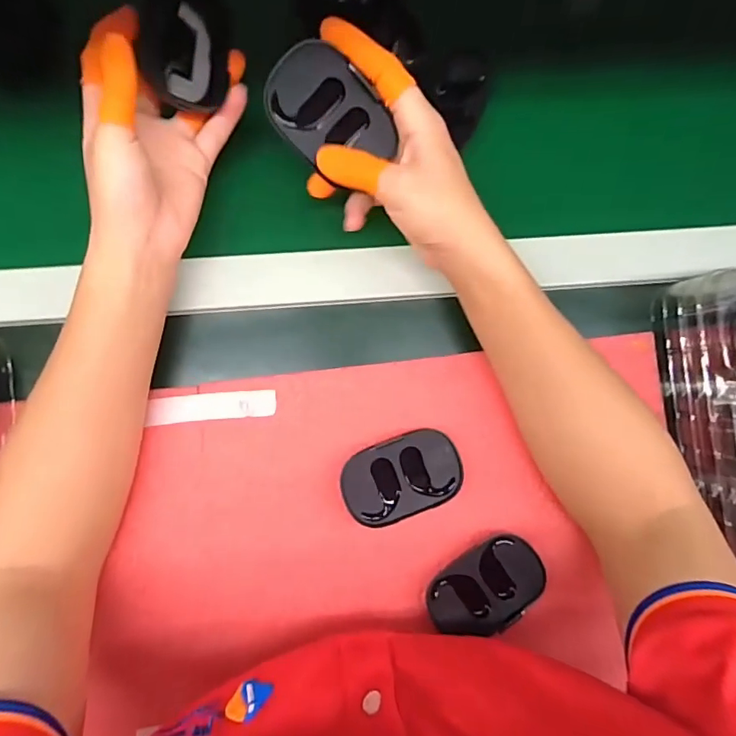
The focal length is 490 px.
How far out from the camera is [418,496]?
364 millimetres

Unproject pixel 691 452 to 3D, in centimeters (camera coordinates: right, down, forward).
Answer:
(23.9, 6.3, 37.5)

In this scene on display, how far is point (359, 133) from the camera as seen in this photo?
329 millimetres

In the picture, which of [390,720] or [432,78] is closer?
[390,720]

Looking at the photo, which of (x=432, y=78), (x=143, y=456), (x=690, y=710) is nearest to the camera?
(x=690, y=710)

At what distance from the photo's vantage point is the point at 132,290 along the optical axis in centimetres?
31.6

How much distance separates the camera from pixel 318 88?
0.308m

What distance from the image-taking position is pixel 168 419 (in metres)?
0.359

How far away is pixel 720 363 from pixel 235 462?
13.78 inches

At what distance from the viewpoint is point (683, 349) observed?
0.374m

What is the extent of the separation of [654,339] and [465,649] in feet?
0.882

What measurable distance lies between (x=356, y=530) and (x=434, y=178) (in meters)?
0.251

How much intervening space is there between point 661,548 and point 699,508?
0.111ft

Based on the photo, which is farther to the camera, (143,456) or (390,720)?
(143,456)

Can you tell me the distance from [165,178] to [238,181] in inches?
1.99

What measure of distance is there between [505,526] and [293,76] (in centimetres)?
34.5

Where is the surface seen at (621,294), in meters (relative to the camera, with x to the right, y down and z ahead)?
(0.212, -0.062, 0.423)

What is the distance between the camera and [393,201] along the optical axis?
12.00 inches

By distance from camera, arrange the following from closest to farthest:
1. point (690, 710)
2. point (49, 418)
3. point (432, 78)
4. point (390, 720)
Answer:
1. point (690, 710)
2. point (390, 720)
3. point (49, 418)
4. point (432, 78)

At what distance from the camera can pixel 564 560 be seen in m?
0.373

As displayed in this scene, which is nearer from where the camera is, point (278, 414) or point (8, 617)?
point (8, 617)

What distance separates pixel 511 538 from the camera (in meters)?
0.366

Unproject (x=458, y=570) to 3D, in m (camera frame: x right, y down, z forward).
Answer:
(0.066, 0.149, 0.365)
